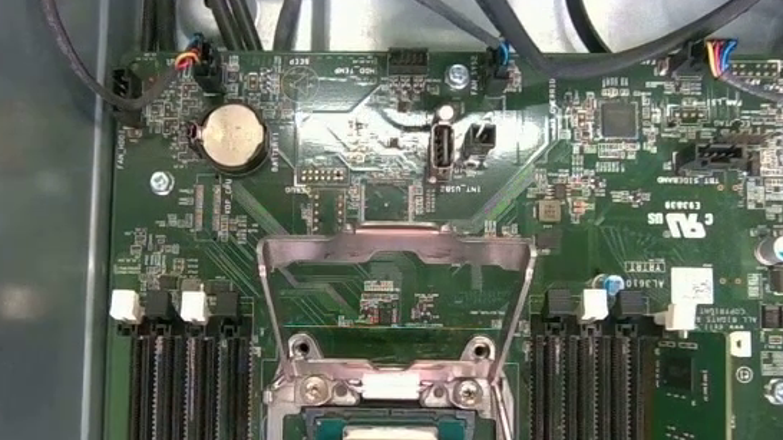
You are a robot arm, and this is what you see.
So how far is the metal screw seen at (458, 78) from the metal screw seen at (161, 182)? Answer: Approximately 10.1 cm
